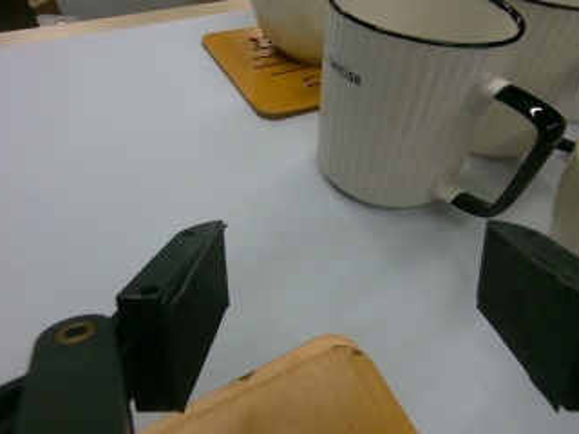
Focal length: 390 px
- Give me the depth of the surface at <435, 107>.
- 16.4cm
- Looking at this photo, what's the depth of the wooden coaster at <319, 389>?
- 14.4cm
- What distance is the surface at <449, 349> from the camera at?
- 16.3cm
